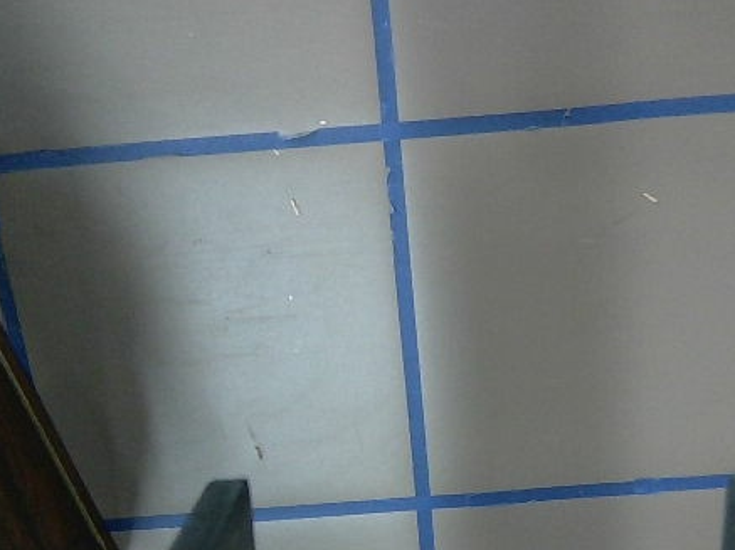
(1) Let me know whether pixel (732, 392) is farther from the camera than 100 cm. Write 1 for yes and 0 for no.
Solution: 0
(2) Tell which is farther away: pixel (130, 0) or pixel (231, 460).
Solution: Pixel (231, 460)
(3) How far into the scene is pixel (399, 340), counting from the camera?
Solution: 47.8 cm
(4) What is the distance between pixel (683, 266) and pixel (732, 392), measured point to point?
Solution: 8.9 cm
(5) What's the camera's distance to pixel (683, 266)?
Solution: 45.2 cm
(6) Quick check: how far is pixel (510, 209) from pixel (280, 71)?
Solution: 15.0 cm
